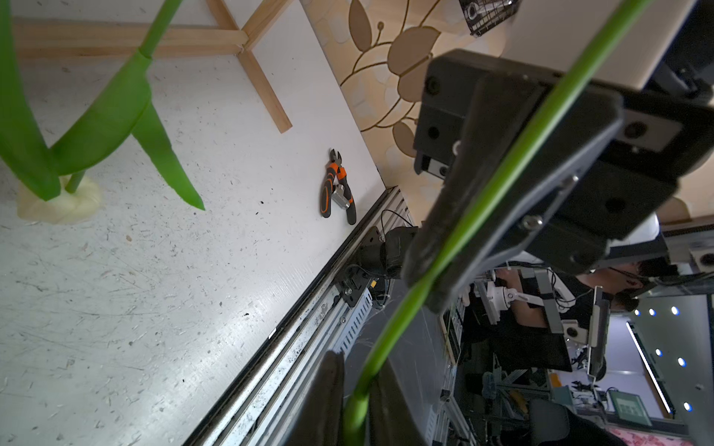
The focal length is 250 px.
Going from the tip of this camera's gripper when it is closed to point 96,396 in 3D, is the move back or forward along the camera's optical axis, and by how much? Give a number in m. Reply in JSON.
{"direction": "forward", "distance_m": 0.123}

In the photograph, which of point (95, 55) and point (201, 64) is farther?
point (201, 64)

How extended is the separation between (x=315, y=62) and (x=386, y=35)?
0.196m

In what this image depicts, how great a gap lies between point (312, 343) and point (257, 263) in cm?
15.2

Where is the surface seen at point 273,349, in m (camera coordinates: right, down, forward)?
(-0.117, 0.167, 0.352)

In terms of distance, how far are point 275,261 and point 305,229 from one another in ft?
0.277

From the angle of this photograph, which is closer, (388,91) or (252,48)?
(252,48)

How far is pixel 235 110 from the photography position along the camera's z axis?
1.264ft

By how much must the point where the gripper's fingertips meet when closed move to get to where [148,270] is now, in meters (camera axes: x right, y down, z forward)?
(-0.220, -0.003, 0.168)

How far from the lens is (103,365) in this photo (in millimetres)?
225

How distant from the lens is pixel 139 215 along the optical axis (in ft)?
0.876

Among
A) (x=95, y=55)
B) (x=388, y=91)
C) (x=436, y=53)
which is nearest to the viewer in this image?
(x=95, y=55)

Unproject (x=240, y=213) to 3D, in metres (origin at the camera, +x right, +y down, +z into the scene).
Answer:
(-0.166, -0.012, 0.356)

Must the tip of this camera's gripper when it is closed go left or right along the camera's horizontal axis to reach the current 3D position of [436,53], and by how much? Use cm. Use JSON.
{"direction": "right", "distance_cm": 19.0}

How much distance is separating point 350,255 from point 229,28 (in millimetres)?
417

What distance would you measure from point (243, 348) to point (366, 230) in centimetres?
33.7

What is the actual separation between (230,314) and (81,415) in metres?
0.137

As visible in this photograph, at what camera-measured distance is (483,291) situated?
1.211 metres

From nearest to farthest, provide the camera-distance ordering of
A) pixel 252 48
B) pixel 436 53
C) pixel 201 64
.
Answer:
pixel 201 64 < pixel 252 48 < pixel 436 53

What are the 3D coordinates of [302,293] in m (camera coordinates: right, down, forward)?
(-0.089, 0.109, 0.412)

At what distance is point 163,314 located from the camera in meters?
0.265

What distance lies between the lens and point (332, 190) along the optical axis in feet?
1.648

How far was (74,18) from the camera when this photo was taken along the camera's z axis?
0.862 feet

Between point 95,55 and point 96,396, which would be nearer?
point 96,396

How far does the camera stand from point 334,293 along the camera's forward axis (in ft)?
1.529

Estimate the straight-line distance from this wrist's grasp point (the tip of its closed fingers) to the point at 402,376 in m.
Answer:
0.559

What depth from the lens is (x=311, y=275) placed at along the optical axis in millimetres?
434
